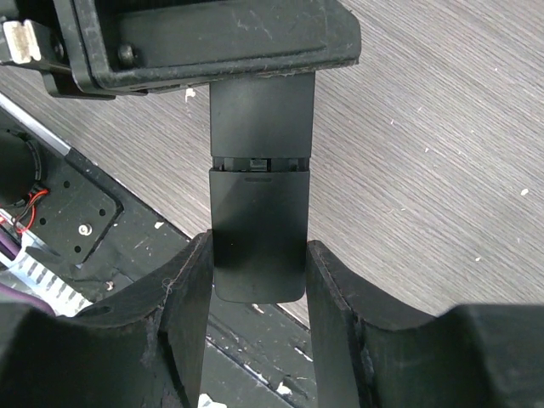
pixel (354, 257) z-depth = 12 inches.
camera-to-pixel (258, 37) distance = 4 inches.
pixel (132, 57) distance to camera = 4 inches.
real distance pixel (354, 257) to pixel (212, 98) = 8 inches.
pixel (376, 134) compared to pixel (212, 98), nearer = Pixel (212, 98).
